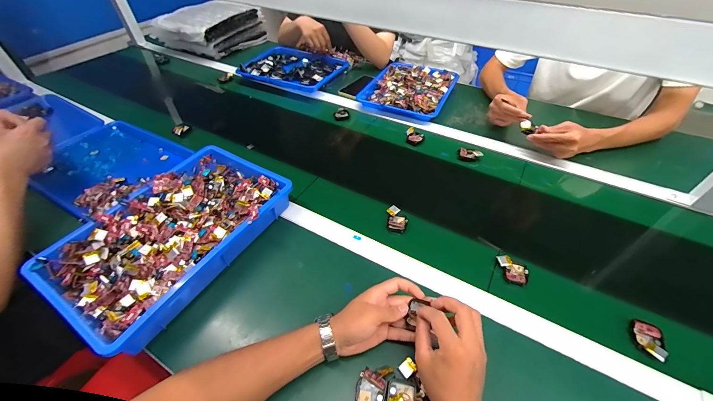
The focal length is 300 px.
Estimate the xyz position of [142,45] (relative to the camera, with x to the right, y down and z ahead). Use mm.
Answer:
(-857, -619, 1201)

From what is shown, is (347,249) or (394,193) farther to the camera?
(394,193)

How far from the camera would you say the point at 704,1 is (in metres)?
0.201

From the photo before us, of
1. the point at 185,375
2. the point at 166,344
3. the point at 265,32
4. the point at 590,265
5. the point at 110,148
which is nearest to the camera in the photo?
the point at 185,375

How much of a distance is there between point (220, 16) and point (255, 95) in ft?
1.052

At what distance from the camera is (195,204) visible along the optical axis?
0.559 m

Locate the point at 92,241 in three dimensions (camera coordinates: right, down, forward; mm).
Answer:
(-444, 70, 507)

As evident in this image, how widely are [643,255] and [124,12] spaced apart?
5.978 ft

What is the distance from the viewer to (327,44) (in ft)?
3.276

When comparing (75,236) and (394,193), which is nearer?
(75,236)

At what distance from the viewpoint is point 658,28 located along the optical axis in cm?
21.7

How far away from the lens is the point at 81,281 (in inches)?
18.99

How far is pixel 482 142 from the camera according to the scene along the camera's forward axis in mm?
781

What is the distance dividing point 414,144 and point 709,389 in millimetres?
621

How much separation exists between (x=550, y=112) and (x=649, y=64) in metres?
0.810

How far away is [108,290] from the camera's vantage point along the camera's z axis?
17.94 inches

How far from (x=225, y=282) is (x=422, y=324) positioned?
0.334 m

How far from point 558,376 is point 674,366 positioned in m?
0.154

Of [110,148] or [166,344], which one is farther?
[110,148]

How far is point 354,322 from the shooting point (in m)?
0.387

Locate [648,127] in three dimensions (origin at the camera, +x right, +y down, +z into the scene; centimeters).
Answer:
(69.7, -17.3, 71.5)

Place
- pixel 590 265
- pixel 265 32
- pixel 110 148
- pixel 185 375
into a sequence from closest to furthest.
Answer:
pixel 185 375 < pixel 110 148 < pixel 590 265 < pixel 265 32

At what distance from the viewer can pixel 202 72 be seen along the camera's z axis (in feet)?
3.659
